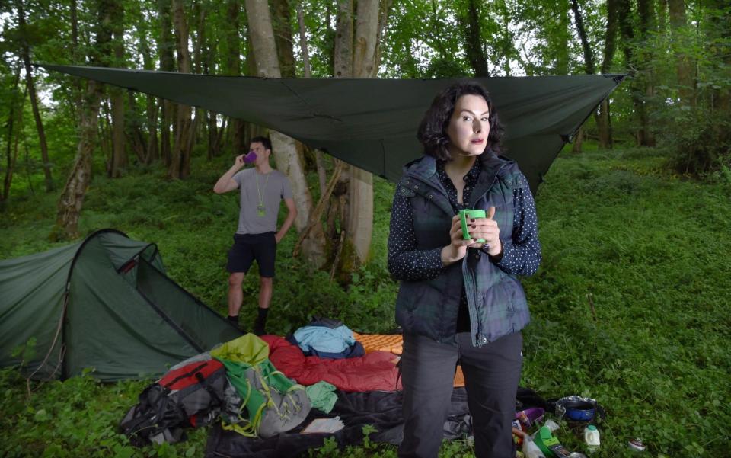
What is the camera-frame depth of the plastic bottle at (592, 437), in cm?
242.6
